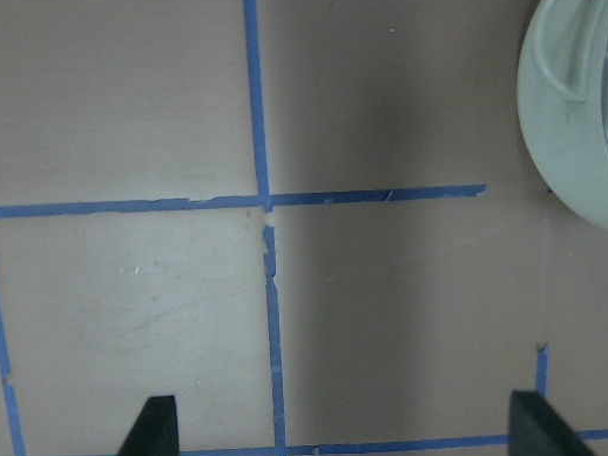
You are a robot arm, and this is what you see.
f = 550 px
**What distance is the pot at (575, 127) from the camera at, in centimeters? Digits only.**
34

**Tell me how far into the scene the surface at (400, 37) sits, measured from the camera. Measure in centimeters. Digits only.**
41

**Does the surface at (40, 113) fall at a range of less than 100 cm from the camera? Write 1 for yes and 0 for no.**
1

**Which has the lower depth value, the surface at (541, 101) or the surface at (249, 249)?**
surface at (541, 101)

